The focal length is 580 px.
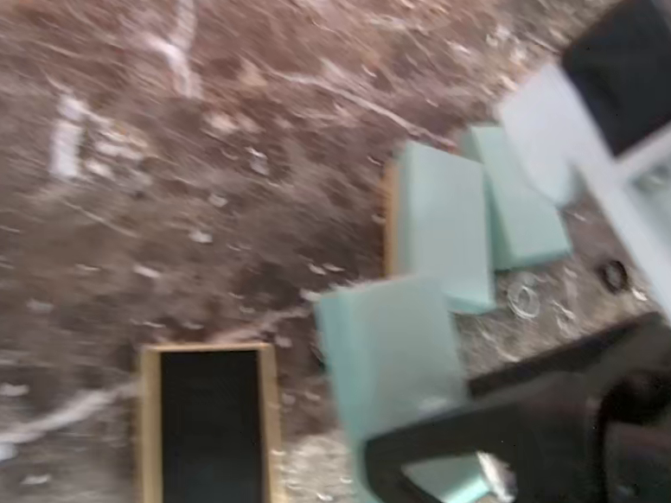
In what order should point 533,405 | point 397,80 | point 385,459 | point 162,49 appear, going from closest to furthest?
point 533,405 < point 385,459 < point 162,49 < point 397,80

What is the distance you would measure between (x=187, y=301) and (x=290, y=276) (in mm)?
52

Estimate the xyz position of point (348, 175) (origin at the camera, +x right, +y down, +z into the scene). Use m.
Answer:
(0.008, -0.040, 0.326)

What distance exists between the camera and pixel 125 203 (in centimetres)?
26.7

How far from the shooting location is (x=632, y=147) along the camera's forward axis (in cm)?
12.8

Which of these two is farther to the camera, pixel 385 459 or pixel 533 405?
pixel 385 459

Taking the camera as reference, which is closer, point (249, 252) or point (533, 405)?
point (533, 405)

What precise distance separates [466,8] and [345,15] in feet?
0.364

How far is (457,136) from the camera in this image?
37.5cm

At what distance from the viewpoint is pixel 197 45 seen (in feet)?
1.016

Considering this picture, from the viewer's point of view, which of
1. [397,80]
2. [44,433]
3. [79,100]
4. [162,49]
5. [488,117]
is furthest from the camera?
[488,117]

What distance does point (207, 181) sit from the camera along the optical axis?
11.32 inches

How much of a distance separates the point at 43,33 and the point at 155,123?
61mm

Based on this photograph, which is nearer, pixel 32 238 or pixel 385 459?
pixel 385 459

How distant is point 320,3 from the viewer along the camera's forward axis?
1.175ft

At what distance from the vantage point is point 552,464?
0.396 feet

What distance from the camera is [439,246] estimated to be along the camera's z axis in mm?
301

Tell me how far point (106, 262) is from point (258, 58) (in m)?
0.137

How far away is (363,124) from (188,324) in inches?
5.97

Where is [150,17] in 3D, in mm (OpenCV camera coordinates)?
(-94, -113, 303)

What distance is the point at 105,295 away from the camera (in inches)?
9.93

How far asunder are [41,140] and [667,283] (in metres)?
0.246

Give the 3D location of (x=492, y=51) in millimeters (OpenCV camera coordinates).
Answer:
(115, -138, 420)
